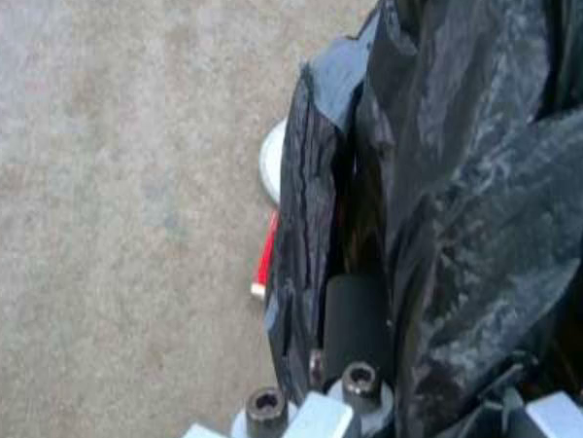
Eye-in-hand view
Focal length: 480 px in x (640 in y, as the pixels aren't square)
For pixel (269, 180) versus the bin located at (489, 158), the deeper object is pixel (269, 180).
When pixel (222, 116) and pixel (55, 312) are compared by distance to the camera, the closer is pixel (55, 312).
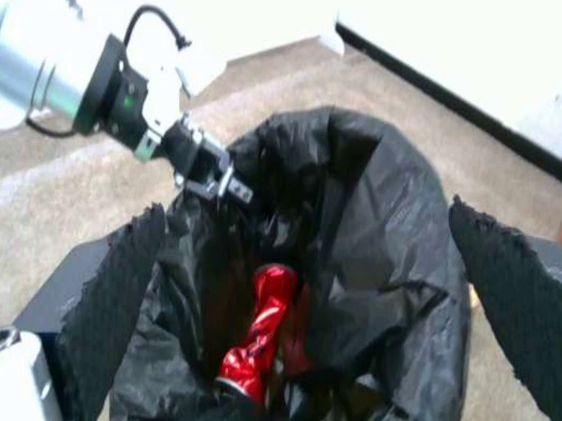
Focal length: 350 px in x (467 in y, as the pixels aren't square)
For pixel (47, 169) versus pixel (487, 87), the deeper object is pixel (487, 87).
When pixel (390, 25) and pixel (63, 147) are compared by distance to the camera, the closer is pixel (63, 147).
